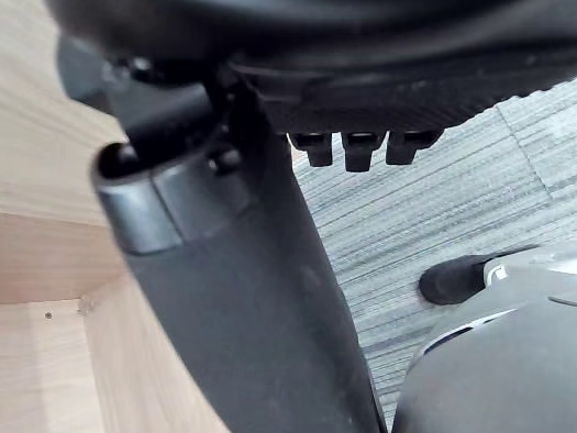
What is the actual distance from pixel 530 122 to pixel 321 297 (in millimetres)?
620

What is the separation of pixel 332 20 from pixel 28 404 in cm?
82.5

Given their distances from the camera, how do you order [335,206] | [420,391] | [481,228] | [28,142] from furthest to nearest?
[335,206]
[481,228]
[28,142]
[420,391]

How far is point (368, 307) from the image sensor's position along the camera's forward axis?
59.6cm

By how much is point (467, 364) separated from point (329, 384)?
3.26 inches

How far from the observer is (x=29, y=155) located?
0.348m

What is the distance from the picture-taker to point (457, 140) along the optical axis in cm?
56.0

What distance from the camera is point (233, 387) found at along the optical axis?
0.062 meters

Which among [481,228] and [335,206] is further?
[335,206]

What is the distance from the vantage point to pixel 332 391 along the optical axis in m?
0.066

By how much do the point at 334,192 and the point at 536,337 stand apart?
54.4 centimetres

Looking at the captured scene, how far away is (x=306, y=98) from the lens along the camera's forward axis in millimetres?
54

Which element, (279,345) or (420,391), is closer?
(279,345)

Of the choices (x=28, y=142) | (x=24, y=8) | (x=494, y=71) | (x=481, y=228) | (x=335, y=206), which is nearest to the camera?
(x=494, y=71)

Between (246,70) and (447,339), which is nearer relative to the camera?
(246,70)

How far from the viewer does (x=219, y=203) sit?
5.0 cm

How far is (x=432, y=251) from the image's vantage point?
1.836 feet

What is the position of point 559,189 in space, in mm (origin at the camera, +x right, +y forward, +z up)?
(419, 491, 42)

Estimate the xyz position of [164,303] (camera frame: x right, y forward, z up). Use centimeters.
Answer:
(-2.0, 5.6, -1.4)

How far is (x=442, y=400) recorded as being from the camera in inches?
4.19

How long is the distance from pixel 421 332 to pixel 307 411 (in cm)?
55.9

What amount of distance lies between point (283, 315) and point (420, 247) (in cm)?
56.3

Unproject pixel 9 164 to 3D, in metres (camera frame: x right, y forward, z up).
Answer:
(-0.277, 0.345, 0.052)
